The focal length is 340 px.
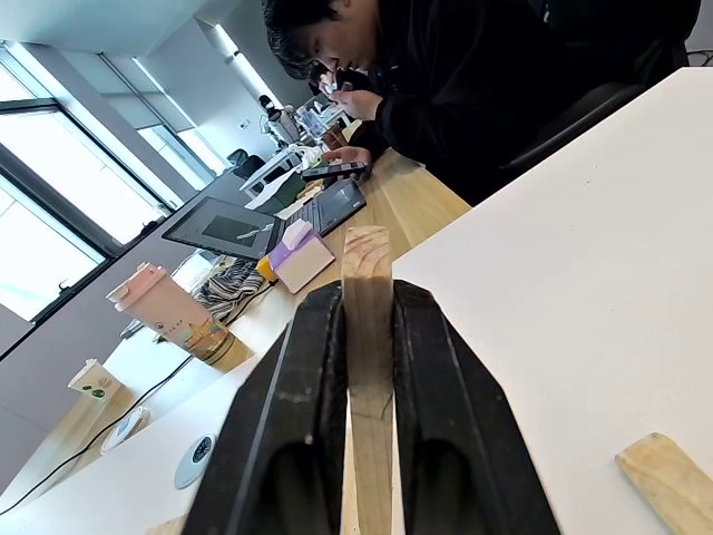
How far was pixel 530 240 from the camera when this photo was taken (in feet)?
1.040

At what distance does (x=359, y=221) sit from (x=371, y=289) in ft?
1.966

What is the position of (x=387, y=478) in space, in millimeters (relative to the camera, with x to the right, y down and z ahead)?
(8, 68, 116)

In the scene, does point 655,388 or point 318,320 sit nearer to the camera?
point 318,320

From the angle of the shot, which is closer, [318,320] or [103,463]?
[318,320]

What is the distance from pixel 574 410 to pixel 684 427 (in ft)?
0.155

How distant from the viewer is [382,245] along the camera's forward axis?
0.091m

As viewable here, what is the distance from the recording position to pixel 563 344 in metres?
0.223

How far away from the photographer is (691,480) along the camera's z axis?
0.439 feet

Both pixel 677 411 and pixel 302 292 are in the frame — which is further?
pixel 302 292

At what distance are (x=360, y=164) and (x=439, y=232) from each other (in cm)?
55.1

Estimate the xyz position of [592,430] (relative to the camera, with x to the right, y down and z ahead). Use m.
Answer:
(0.121, 0.080, 0.178)

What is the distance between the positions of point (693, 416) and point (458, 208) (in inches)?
13.45

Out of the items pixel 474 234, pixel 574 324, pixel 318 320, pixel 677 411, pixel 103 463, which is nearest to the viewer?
pixel 318 320

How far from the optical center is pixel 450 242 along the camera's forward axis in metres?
0.394

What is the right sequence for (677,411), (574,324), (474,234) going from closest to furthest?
(677,411) → (574,324) → (474,234)

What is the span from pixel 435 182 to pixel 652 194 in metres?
0.359

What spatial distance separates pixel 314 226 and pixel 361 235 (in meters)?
0.699

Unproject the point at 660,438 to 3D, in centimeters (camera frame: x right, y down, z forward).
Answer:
(13.4, 7.2, 15.1)

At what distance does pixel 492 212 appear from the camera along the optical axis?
39.1cm

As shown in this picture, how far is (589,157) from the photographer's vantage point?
0.357 metres

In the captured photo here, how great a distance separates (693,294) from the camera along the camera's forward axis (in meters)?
0.198

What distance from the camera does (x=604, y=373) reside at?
19.6 centimetres
